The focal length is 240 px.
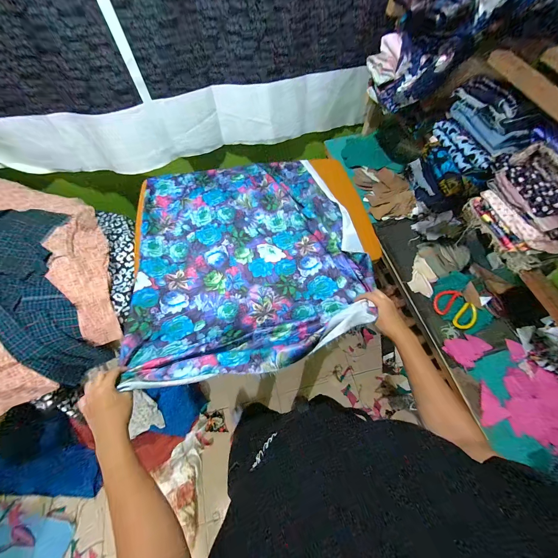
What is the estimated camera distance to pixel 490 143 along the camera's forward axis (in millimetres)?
578

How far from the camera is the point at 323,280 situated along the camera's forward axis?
0.648 meters

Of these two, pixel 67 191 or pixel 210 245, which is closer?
pixel 210 245

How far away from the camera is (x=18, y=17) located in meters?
0.602

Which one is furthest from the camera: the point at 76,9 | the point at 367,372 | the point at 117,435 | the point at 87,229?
the point at 367,372

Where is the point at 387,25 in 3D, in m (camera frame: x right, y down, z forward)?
(0.358, -0.836, 0.790)

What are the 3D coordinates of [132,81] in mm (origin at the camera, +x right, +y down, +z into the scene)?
(-481, -650, 788)

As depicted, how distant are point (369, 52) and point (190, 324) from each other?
1092 millimetres

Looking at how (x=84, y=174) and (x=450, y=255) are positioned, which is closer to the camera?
(x=450, y=255)

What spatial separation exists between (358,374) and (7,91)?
1.750 m

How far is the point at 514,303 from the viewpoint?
31.49 inches

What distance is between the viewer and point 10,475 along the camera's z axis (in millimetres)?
1075

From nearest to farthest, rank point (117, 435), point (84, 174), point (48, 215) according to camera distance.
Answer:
point (117, 435), point (48, 215), point (84, 174)

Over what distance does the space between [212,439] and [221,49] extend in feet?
5.130

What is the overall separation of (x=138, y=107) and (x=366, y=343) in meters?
1.463

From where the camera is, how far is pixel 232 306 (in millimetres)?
651

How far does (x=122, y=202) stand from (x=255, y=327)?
1013 millimetres

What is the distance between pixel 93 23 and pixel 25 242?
64.9cm

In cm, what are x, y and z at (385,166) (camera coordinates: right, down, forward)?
(47.8, -50.8, 108.0)

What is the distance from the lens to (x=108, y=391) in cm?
40.4

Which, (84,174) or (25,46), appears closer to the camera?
(25,46)

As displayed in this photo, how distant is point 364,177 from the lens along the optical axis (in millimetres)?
1029

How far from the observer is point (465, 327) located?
73.9cm
